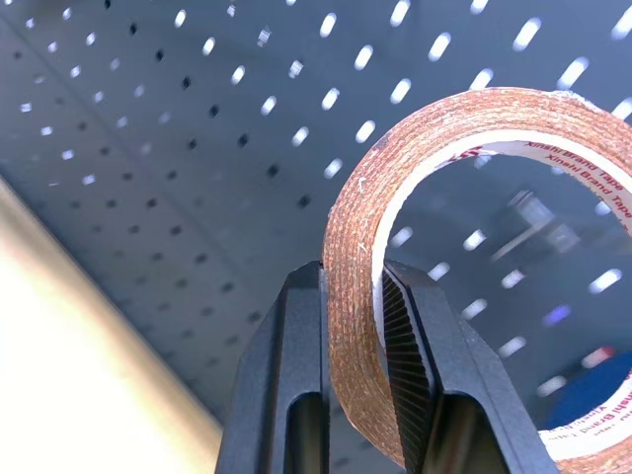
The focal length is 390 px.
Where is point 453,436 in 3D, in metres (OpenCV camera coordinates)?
(0.023, 0.032, 0.061)

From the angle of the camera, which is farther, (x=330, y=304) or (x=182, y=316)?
(x=182, y=316)

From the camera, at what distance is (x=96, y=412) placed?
0.701 ft

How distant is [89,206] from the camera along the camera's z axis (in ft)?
0.815

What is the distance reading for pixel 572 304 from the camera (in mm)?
144

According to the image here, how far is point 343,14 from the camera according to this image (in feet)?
0.521

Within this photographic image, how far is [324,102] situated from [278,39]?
3.6 cm

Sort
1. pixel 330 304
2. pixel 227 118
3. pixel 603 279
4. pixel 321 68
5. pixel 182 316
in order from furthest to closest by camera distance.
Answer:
pixel 182 316 → pixel 227 118 → pixel 321 68 → pixel 603 279 → pixel 330 304

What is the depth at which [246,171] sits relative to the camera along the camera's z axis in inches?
7.62

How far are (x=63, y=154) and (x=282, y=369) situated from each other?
253mm

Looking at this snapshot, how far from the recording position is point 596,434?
0.307 ft

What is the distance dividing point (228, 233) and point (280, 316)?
0.144 metres

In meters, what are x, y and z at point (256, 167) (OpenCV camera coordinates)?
(-0.027, -0.034, 0.191)

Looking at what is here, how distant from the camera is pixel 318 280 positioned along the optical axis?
0.080 meters

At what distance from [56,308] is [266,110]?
0.601 feet

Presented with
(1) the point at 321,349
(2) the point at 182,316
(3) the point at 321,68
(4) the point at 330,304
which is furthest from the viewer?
(2) the point at 182,316

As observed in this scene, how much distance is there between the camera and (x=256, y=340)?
67 mm

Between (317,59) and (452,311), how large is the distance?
5.22 inches

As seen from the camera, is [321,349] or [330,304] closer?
[321,349]

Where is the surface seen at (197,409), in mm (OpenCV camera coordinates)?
(-72, 109, 246)

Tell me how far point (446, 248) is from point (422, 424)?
0.104 meters

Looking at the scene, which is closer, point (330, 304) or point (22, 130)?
point (330, 304)

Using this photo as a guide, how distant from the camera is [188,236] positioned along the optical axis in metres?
0.221
